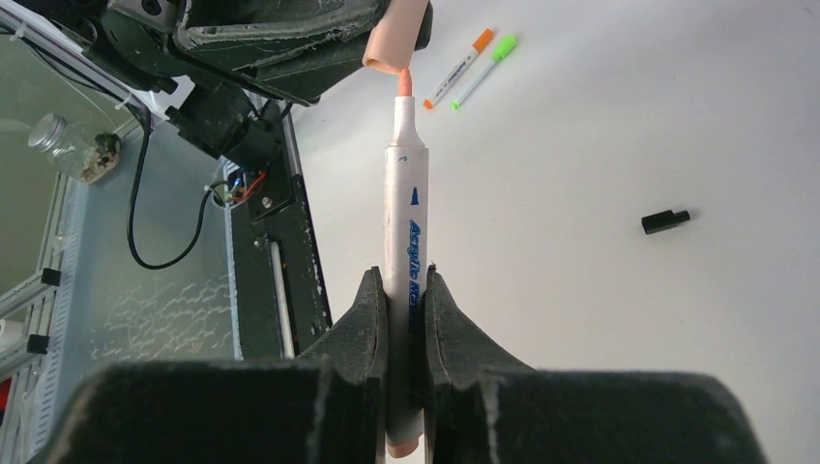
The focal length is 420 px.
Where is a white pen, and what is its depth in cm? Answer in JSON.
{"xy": [405, 155], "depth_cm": 10.9}
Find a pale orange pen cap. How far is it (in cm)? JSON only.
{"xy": [487, 34], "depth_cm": 50.1}
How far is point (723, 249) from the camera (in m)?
0.319
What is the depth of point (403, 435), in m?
0.111
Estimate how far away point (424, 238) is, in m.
0.114
